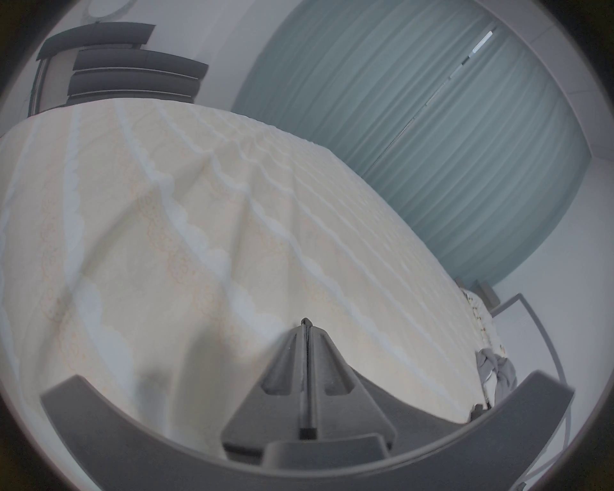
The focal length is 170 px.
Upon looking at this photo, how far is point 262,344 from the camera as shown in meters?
0.09

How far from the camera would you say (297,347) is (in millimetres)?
73

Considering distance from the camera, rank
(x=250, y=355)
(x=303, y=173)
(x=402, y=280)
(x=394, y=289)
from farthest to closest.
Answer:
1. (x=303, y=173)
2. (x=402, y=280)
3. (x=394, y=289)
4. (x=250, y=355)

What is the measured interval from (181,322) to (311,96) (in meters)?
1.75

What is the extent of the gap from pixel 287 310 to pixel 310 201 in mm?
185

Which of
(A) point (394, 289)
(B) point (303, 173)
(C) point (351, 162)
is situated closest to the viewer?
(A) point (394, 289)

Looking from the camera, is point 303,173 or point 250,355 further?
point 303,173

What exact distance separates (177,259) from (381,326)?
197 mm

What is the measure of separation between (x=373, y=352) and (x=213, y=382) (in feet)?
0.44

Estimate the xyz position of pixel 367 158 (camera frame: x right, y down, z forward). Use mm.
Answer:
(492, -704, 1196)

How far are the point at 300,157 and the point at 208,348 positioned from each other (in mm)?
459

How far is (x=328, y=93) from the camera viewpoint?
1.09 meters

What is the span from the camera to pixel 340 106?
1110 millimetres

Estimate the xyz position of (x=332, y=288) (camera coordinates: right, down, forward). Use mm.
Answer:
(25, 41, 157)

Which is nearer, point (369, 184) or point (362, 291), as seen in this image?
point (362, 291)

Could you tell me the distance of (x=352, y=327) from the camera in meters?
0.14

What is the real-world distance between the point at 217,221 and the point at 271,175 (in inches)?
5.63

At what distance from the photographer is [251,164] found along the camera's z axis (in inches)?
8.89

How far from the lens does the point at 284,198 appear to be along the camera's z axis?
214 mm

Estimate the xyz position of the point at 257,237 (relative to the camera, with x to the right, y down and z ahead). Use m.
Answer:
(-0.042, -0.008, 0.142)

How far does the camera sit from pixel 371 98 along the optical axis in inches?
38.84

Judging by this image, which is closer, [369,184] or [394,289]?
[394,289]

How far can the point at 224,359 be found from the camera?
7.1 centimetres
